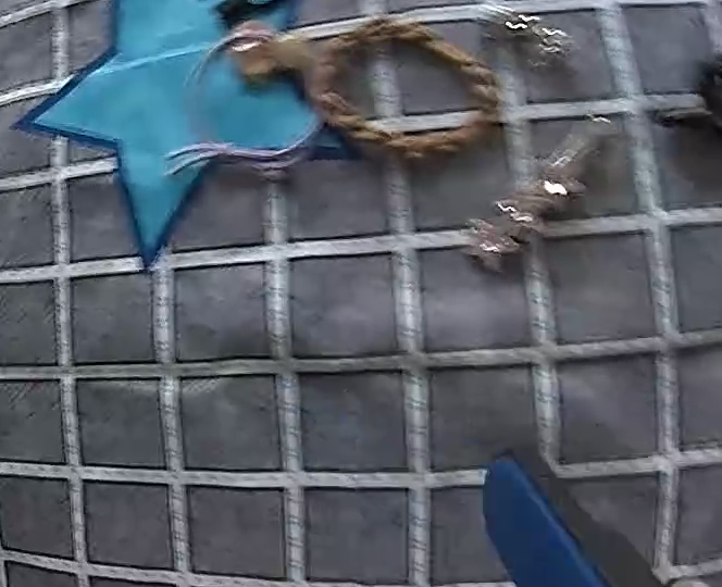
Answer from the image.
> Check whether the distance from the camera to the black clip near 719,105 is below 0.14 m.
no
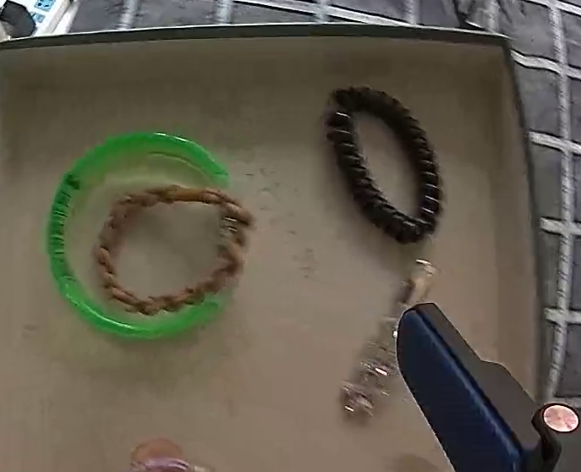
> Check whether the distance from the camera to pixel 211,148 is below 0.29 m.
yes
